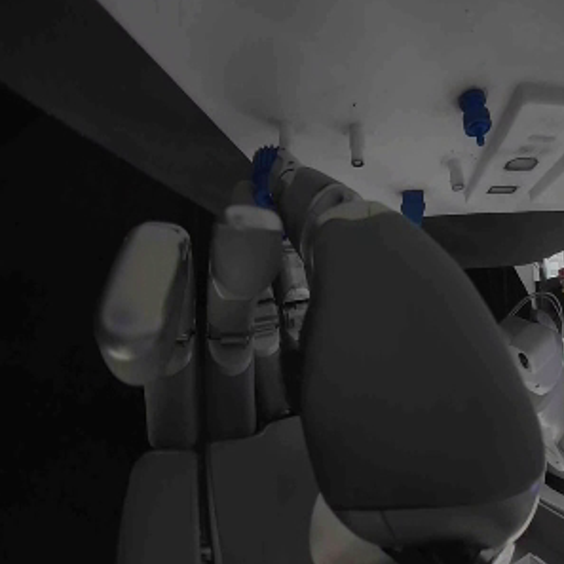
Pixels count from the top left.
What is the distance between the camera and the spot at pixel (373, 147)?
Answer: It's roughly 14.3 cm from the lens.
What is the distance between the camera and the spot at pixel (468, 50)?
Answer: It's roughly 6.6 cm from the lens.
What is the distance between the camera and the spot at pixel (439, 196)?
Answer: It's roughly 19.3 cm from the lens.
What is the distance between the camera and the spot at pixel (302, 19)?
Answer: It's roughly 7.3 cm from the lens.
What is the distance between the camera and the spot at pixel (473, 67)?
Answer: It's roughly 7.2 cm from the lens.
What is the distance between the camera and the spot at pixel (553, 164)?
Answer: It's roughly 10.2 cm from the lens.
